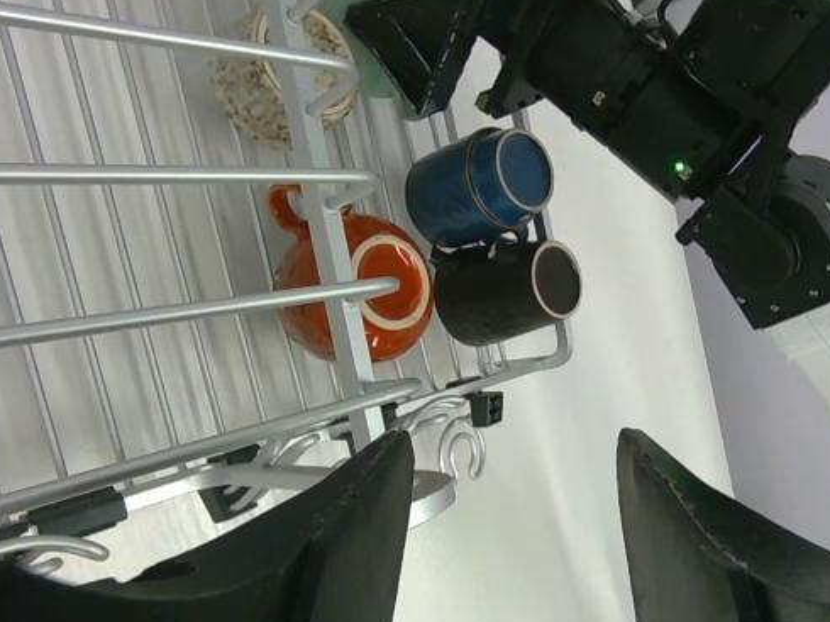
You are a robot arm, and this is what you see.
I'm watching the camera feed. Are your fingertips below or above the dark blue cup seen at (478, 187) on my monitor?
below
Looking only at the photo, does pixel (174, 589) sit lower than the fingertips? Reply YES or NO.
YES
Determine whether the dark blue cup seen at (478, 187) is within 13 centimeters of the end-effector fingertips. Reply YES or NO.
NO
